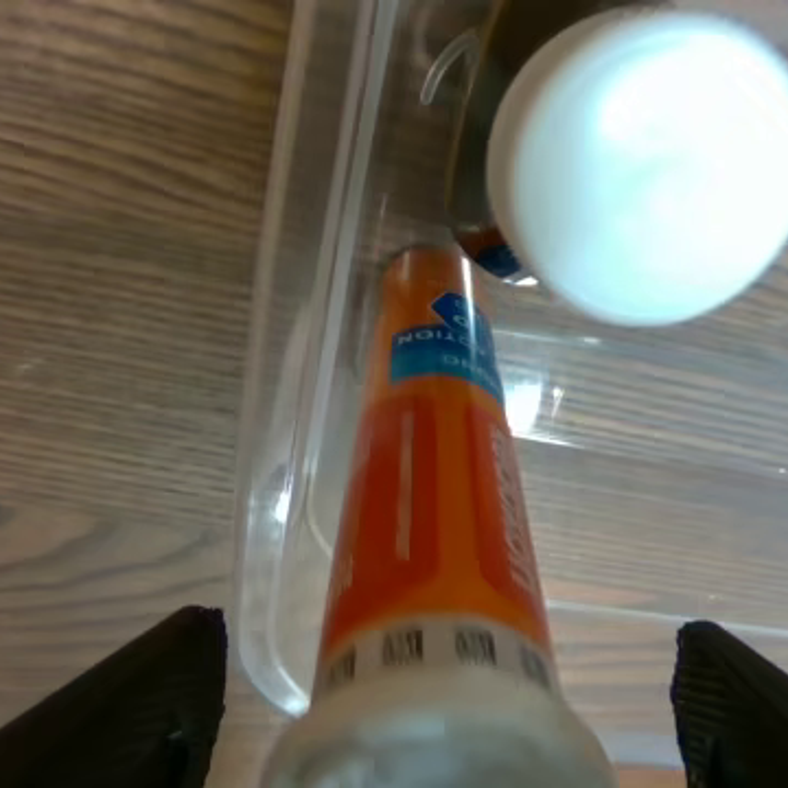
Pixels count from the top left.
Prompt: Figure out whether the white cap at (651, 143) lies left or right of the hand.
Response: Right, judging by the image.

